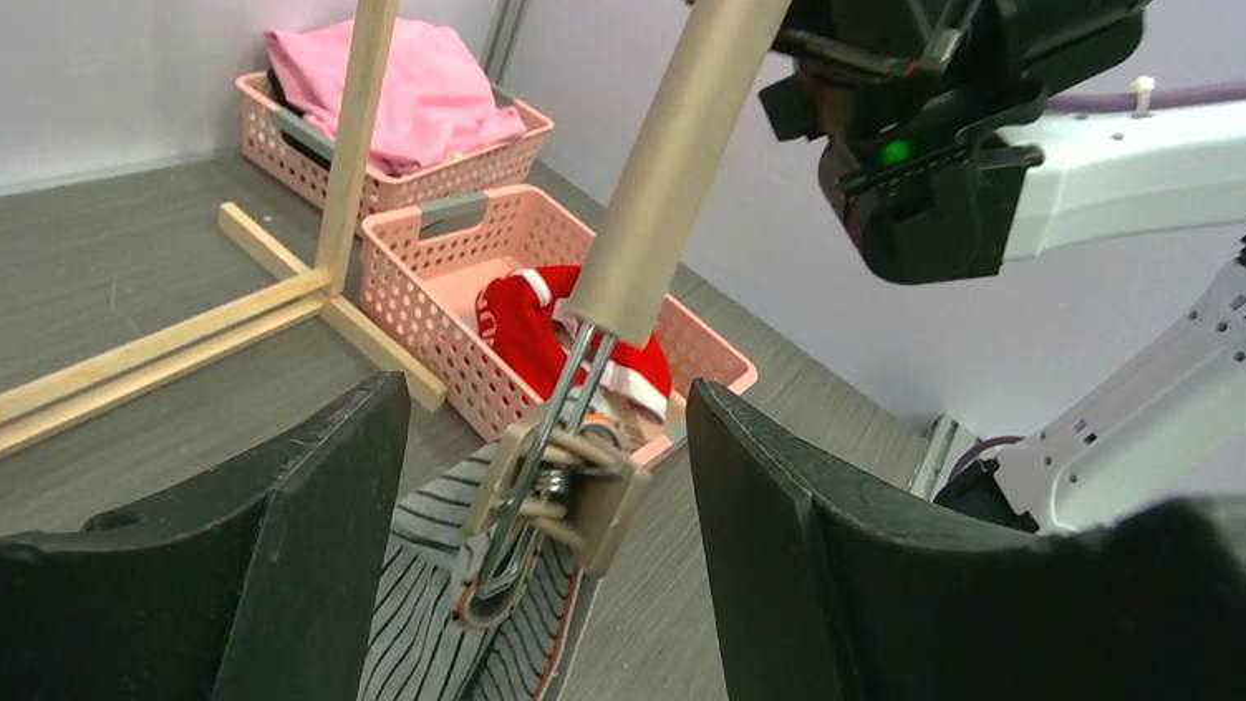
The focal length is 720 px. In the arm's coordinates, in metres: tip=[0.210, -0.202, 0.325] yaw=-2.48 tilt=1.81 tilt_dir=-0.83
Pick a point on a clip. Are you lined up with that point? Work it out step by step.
Clip: pixel (565, 494)
Going straight down, the gripper lands at: (542, 393)
Error right in the image: about 0.005 m
Error up in the image: about -0.025 m
Image right, in the arm's axes = (cos(yaw), sin(yaw)) = (cos(-2.48), sin(-2.48)) = (-0.789, -0.614)
Image up, in the arm's axes = (-sin(yaw), cos(yaw)) = (0.614, -0.789)
Move = error right * image right + error up * image up = 0.005 * (-0.789, -0.614) + (-0.025) * (0.614, -0.789) = (-0.019, 0.017) m
Goal = tip + move = (0.210, -0.202) + (-0.019, 0.017) = (0.191, -0.185) m
Length of the move = sqrt((-0.019)^2 + 0.017^2) = 0.025 m
Lined up (within 0.02 m)? 0.025 >= 0.02, so no
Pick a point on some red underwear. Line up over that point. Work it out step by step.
Red underwear: pixel (524, 320)
Going straight down, the gripper lands at: (542, 393)
Error right in the image: about 0.050 m (measured parallel to the ground, though from here the point appears left of the landing spot)
Error up in the image: about 0.317 m
Image right, in the arm's axes = (cos(yaw), sin(yaw)) = (cos(-2.48), sin(-2.48)) = (-0.789, -0.614)
Image up, in the arm's axes = (-sin(yaw), cos(yaw)) = (0.614, -0.789)
Move = error right * image right + error up * image up = 0.050 * (-0.789, -0.614) + 0.317 * (0.614, -0.789) = (0.155, -0.281) m
Goal = tip + move = (0.210, -0.202) + (0.155, -0.281) = (0.365, -0.483) m
Length of the move = sqrt(0.155^2 + (-0.281)^2) = 0.321 m
Lined up before the move (within 0.02 m)? 0.321 >= 0.02, so no
